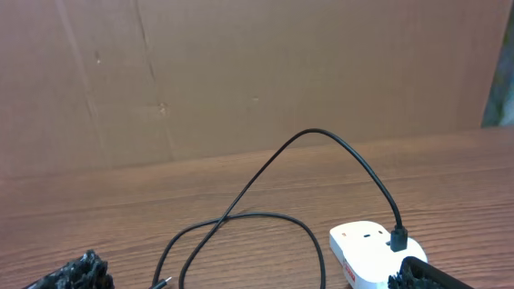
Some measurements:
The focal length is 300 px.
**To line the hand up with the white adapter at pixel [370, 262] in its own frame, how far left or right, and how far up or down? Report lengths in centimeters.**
Aligning the claw with the white adapter at pixel [370, 262] in gripper coordinates takes 10.0 cm to the right and 11.6 cm down.

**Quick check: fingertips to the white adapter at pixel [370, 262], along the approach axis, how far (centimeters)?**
That'd be 12.7 cm.

